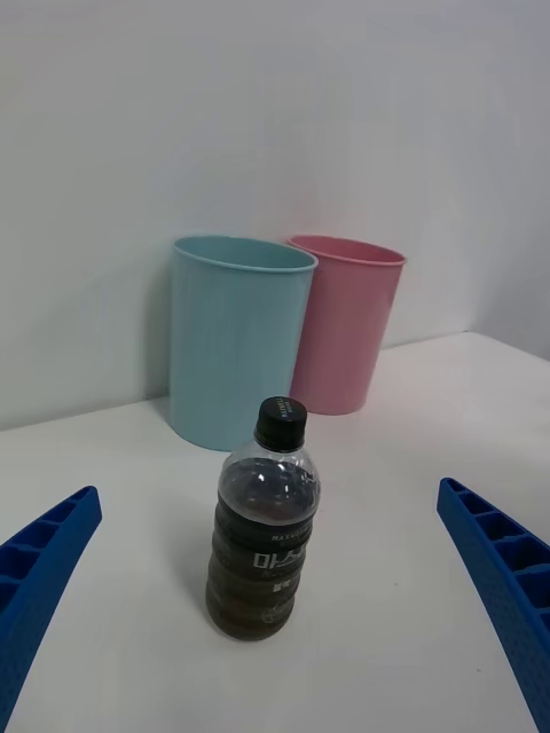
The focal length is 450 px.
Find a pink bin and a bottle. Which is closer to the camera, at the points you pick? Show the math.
Pink bin: pixel (350, 301), depth ≈ 56.5 cm
Bottle: pixel (268, 499), depth ≈ 27.7 cm
Comparison: 27.7 < 56.5
Closer to the camera: bottle
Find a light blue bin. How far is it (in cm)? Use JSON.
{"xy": [237, 324], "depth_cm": 46.2}
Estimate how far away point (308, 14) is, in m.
0.522
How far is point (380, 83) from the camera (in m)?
0.623
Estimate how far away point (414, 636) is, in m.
0.342
